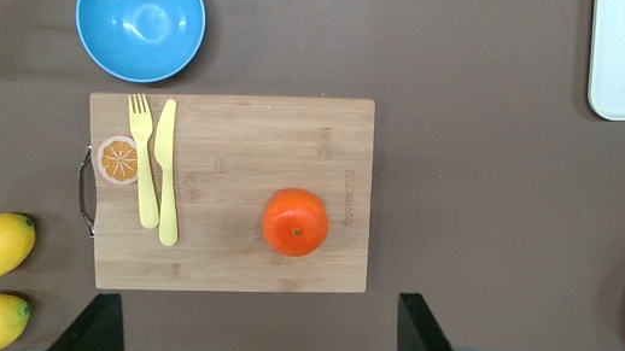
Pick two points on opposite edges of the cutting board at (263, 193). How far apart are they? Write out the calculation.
Physical span ~ 32.0 cm
Opposite edges: (96, 190), (369, 196)
Apparent span = sqrt((369 - 96)**2 + (196 - 190)**2) = 273 px
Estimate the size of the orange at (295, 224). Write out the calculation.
Physical span ~ 7.3 cm
Opposite edges: (295, 188), (295, 256)
Apparent span = 256 - 188 = 68 px
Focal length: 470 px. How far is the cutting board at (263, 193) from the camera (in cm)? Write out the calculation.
Distance from the camera = focal length * physical span / apparent span = 470 * 32.0 / 273 = 55.1 cm
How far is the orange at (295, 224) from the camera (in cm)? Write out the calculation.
Distance from the camera = focal length * physical span / apparent span = 470 * 7.3 / 68 = 50.5 cm
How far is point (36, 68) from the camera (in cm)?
54.1
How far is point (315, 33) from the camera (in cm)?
54.6
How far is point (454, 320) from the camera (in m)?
0.595
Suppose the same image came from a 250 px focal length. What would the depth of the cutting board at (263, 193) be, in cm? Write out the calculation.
Distance from the camera = focal length * physical span / apparent span = 250 * 32.0 / 273 = 29.3 cm
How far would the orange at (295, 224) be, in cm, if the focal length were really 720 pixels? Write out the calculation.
Distance from the camera = focal length * physical span / apparent span = 720 * 7.3 / 68 = 77.3 cm
